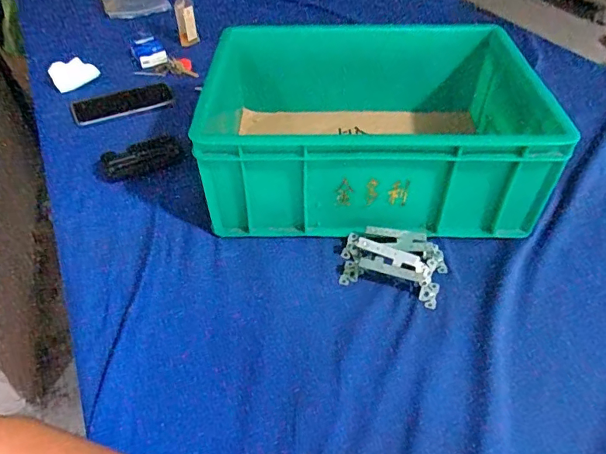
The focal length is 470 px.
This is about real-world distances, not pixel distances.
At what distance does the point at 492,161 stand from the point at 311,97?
0.33 m

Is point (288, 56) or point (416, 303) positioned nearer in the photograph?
point (416, 303)

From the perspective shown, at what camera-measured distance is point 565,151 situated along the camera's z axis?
1.561 feet

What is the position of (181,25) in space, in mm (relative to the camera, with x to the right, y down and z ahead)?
(-240, -397, 916)

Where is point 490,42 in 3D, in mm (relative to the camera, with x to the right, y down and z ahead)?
(270, -265, 669)

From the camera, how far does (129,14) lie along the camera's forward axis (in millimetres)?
1051

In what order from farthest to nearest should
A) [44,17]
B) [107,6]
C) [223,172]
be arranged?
[44,17]
[107,6]
[223,172]

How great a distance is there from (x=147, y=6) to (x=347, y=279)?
2.873 feet

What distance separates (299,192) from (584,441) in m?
0.35

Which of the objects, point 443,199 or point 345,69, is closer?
point 443,199

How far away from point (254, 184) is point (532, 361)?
0.33 metres

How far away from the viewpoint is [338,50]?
0.67m

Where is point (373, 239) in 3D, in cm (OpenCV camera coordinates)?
(8.0, 1.4, 52.9)

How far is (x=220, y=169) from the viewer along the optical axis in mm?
490

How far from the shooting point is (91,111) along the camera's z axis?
0.79 m

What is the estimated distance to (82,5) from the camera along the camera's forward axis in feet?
3.79

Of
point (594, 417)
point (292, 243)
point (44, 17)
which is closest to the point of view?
point (594, 417)

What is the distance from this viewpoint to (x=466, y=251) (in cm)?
54.9

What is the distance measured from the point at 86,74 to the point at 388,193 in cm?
60.0

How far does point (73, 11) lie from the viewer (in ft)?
3.89

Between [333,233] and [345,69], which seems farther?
[345,69]

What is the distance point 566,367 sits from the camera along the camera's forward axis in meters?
0.44

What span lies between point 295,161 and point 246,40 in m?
0.24
